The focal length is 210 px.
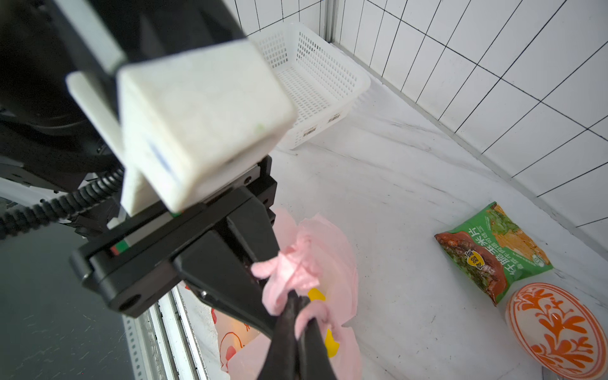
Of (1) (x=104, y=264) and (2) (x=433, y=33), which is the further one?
(2) (x=433, y=33)

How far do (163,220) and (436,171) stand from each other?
56.0 centimetres

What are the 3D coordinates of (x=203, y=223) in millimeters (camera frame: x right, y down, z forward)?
(-42, 14, 96)

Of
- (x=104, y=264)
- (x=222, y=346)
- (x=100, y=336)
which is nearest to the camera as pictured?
(x=104, y=264)

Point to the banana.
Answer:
(317, 294)

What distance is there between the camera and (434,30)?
0.491m

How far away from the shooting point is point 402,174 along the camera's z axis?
1.630 feet

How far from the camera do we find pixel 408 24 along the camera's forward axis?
535 millimetres

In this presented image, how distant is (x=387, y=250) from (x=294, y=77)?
0.525 m

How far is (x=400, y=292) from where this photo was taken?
392 mm

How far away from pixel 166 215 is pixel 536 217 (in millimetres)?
651

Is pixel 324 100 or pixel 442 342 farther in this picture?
pixel 324 100

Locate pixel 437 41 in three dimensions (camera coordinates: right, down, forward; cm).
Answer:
(33.3, -32.3, 49.8)

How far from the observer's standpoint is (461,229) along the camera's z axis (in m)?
0.412

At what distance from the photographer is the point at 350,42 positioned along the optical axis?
0.722 metres

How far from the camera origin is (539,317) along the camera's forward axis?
0.345 m

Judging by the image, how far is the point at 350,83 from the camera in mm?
543

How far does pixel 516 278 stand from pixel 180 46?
0.541 meters
